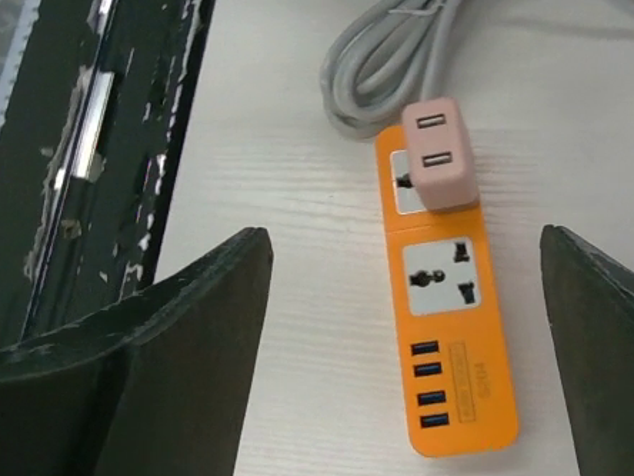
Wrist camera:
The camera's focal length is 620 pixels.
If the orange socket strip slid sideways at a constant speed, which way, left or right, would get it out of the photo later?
Left
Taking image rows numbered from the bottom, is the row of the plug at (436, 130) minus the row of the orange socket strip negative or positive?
Positive
